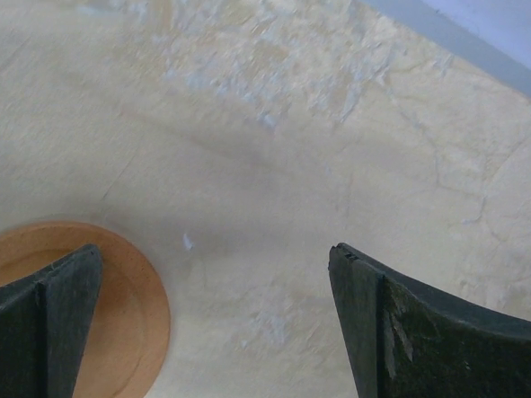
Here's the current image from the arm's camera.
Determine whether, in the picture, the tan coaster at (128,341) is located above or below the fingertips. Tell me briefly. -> The tan coaster at (128,341) appears below the fingertips in the picture.
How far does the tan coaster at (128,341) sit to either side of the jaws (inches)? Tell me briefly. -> The TCP must translate sideways to align with the tan coaster at (128,341), by 1.4in left.
